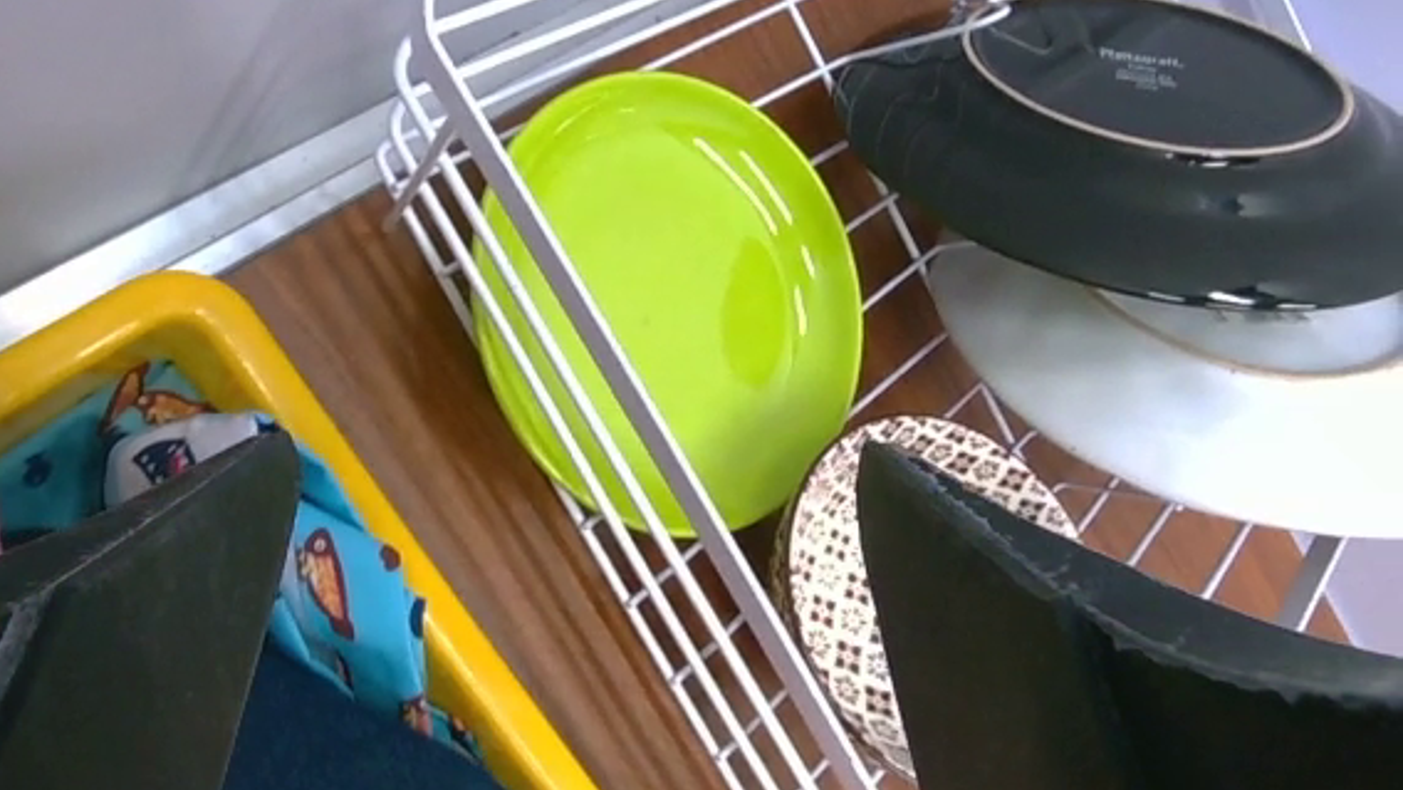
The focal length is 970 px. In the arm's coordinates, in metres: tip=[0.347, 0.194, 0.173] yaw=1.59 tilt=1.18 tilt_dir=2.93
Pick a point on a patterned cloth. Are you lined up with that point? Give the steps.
Patterned cloth: pixel (345, 617)
Spot straight below the gripper: (319, 516)
Offset right in the image ≈ -0.010 m (measured in the arm's xy plane; from this camera angle, the point appears right of the landing spot)
Offset up in the image ≈ -0.026 m
Image right, in the arm's axes = (cos(yaw), sin(yaw)) = (cos(1.59), sin(1.59)) = (-0.019, 1.000)
Image up, in the arm's axes = (-sin(yaw), cos(yaw)) = (-1.000, -0.019)
Move = offset right × image right + offset up × image up = -0.010 × (-0.019, 1.000) + (-0.026) × (-1.000, -0.019) = (0.026, -0.010) m
Target = tip + move = (0.347, 0.194) + (0.026, -0.010) = (0.373, 0.184) m
Distance to move = √(0.026² + (-0.010)²) = 0.028 m
Lined up (within 0.02 m)? 0.028 ≥ 0.02, so no
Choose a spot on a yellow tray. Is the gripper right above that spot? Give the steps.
Yellow tray: pixel (191, 320)
Spot straight below the gripper: (319, 516)
Offset right in the image ≈ -0.047 m
Offset up in the image ≈ 0.038 m
Image right, in the arm's axes = (cos(yaw), sin(yaw)) = (cos(1.59), sin(1.59)) = (-0.019, 1.000)
Image up, in the arm's axes = (-sin(yaw), cos(yaw)) = (-1.000, -0.019)
Move = offset right × image right + offset up × image up = -0.047 × (-0.019, 1.000) + 0.038 × (-1.000, -0.019) = (-0.037, -0.048) m
Target = tip + move = (0.347, 0.194) + (-0.037, -0.048) = (0.310, 0.146) m
Distance to move = √((-0.037)² + (-0.048)²) = 0.061 m
Lined up (within 0.02 m)? 0.061 ≥ 0.02, so no
